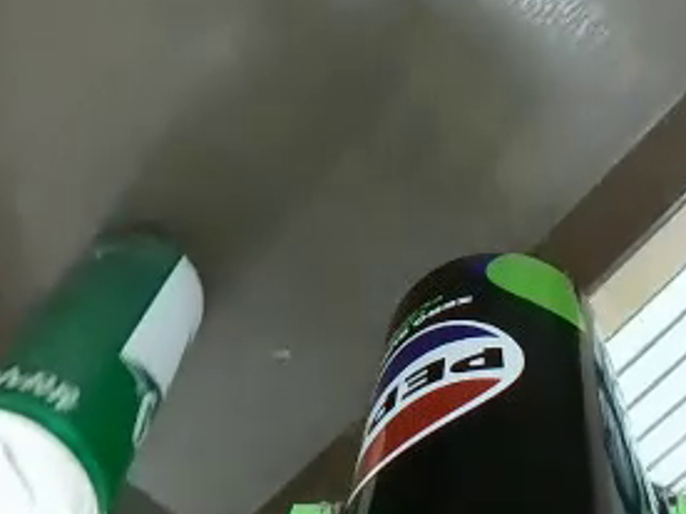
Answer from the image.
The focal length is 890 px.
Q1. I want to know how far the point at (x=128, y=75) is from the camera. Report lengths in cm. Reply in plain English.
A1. The point at (x=128, y=75) lies at roughly 33.4 centimetres from the camera.

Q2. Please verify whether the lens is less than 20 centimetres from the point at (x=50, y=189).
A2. nope

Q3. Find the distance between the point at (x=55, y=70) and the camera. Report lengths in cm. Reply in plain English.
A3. Seen from the camera, the point at (x=55, y=70) lies at a depth of 33.3 centimetres.

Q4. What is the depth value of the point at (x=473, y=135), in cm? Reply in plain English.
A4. The picture puts the point at (x=473, y=135) at a depth of 33.9 centimetres.

